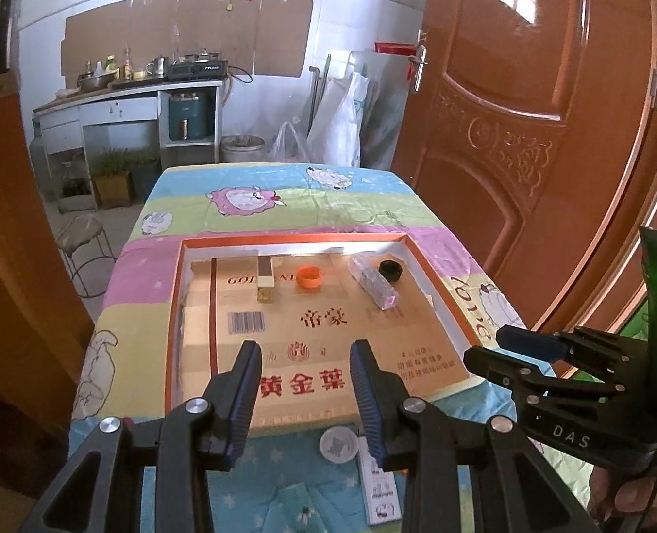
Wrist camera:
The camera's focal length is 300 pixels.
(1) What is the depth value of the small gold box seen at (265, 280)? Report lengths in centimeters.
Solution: 30.7 centimeters
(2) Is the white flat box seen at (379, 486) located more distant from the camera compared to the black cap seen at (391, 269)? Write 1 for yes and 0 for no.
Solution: 0
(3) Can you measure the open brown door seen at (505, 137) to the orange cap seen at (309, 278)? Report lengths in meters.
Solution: 0.635 meters
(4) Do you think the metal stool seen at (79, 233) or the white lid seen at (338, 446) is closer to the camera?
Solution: the white lid
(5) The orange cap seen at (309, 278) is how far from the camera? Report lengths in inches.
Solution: 13.7 inches
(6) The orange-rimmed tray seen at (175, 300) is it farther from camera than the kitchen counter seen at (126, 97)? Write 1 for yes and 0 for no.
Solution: 0
